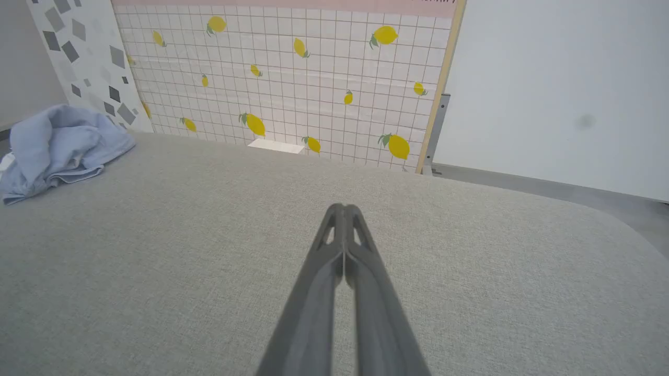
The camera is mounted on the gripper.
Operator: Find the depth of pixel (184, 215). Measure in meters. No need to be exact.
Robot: 0.34 m
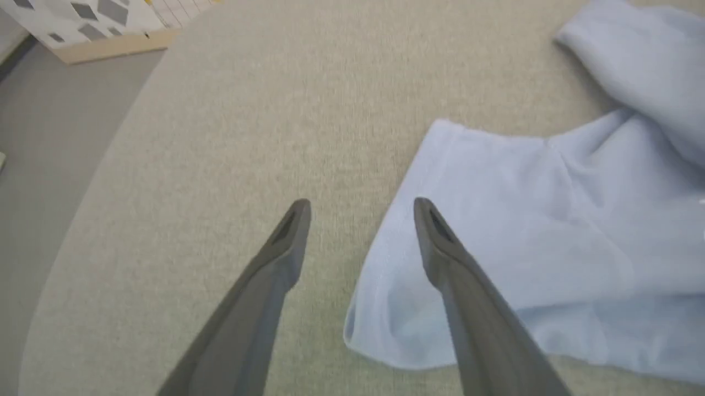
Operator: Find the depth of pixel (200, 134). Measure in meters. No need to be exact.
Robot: 0.22 m
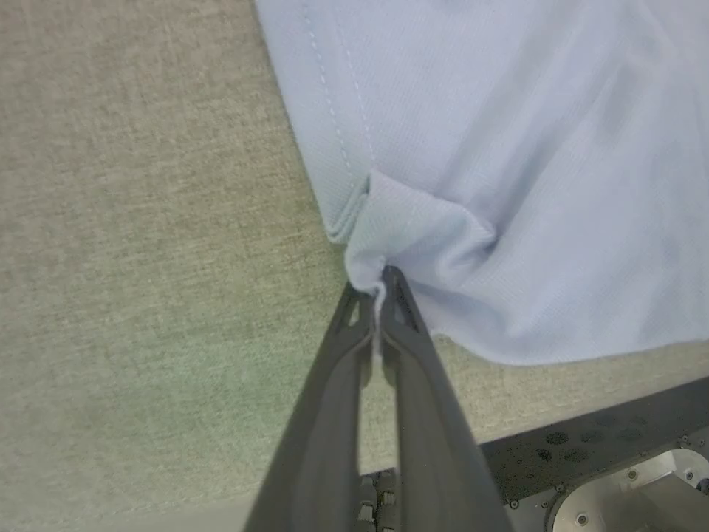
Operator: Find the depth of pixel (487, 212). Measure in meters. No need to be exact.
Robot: 0.10 m
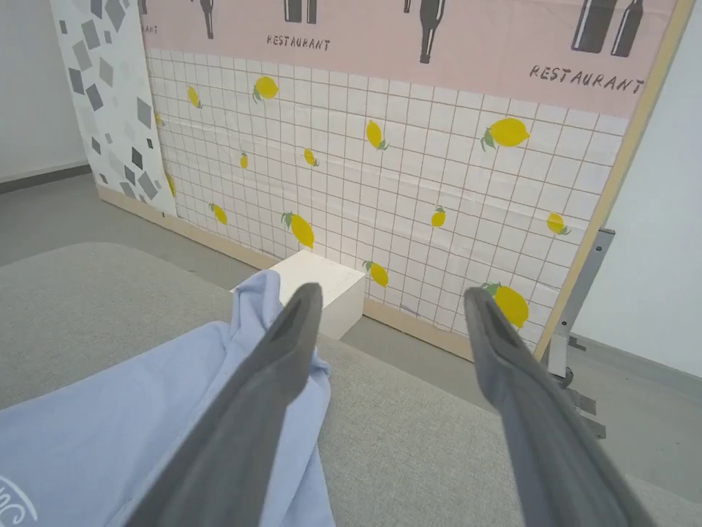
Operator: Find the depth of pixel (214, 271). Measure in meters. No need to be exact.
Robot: 1.20 m
